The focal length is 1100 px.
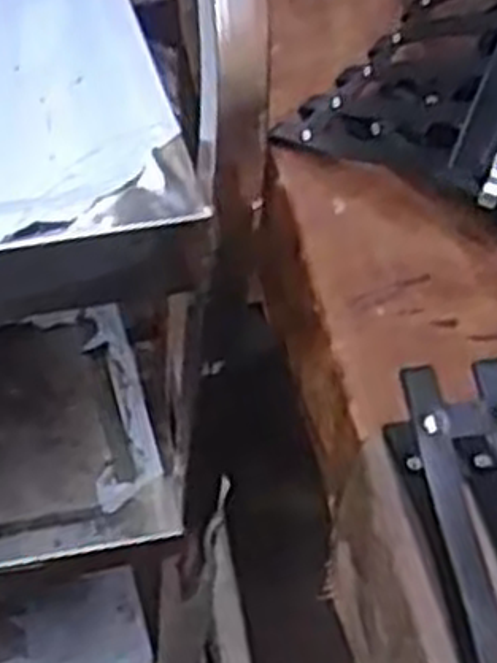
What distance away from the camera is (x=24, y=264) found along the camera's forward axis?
1.619 ft

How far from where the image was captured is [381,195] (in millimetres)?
570

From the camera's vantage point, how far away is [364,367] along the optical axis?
0.500m

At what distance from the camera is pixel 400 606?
44.2 centimetres

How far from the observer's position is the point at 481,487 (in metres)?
0.451

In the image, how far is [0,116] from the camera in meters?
0.550

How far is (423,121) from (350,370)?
0.151 metres

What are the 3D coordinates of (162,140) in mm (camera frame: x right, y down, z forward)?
(-42, -93, 532)

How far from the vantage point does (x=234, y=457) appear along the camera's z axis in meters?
1.345

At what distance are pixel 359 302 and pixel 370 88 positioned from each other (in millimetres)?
139

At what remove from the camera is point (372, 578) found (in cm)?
46.3

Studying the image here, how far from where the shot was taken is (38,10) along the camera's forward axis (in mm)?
617

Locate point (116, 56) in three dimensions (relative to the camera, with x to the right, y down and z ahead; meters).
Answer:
(-0.069, -0.144, 0.573)

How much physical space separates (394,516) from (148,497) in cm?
29.9

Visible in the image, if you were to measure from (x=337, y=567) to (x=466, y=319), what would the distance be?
127mm

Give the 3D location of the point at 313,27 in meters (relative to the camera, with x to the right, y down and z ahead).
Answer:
(0.037, -0.181, 0.666)

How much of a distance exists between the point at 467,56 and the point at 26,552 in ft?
1.285
